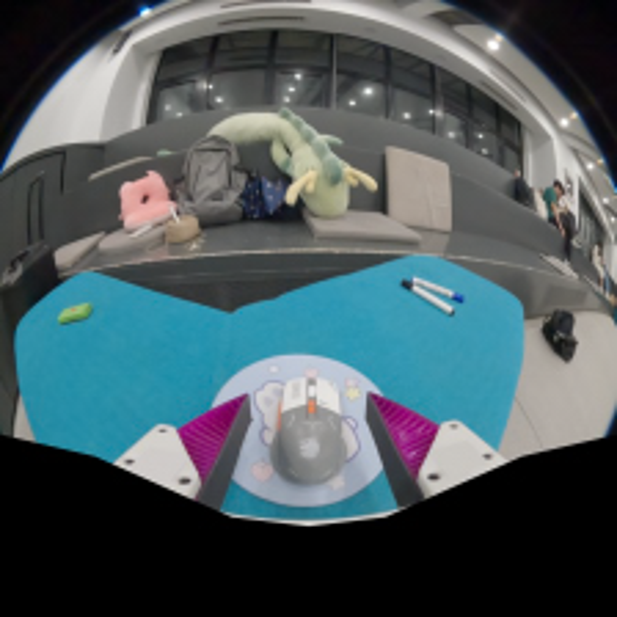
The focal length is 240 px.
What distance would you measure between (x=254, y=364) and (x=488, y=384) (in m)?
0.35

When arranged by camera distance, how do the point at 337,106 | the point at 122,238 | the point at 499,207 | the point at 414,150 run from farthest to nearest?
the point at 337,106 → the point at 414,150 → the point at 499,207 → the point at 122,238

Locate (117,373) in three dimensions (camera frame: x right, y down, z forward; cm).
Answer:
(-28.1, 9.6, 25.7)

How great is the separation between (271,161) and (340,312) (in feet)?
3.21

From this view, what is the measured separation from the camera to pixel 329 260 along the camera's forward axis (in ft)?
2.46

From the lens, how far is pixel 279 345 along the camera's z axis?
0.34 metres

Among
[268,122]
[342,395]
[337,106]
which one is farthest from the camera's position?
[337,106]

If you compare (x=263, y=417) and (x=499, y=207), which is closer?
(x=263, y=417)

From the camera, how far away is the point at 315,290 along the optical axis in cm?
50.3

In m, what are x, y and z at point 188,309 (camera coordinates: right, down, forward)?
(-0.228, 0.004, 0.417)

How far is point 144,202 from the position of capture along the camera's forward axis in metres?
0.92

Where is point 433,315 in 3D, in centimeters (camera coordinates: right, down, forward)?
(24.8, 1.5, 43.5)

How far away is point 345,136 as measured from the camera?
4.774 feet

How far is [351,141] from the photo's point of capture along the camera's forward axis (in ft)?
4.86

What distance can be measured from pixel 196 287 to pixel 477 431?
78.7cm

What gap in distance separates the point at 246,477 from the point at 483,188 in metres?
2.03

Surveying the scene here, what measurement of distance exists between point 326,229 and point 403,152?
79.5cm

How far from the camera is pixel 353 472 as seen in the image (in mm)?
184

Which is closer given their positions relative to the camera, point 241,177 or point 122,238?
point 122,238

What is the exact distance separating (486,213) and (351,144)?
3.823 feet

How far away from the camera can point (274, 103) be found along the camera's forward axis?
1.83 metres

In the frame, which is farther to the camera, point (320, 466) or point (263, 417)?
point (263, 417)

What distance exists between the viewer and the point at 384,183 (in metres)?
1.19
